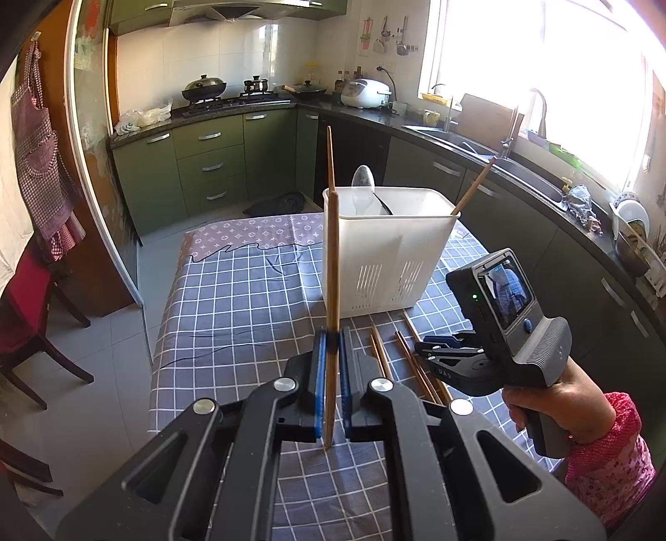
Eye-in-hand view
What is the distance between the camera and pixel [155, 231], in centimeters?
Estimated at 149.3 cm.
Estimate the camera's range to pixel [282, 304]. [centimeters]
The depth is 34.7 cm.
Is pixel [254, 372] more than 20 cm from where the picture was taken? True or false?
True
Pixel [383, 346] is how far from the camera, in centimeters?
I'd say 30.9 cm.
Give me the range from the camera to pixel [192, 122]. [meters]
Somewhere near 1.196 m.
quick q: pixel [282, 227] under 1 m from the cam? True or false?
True
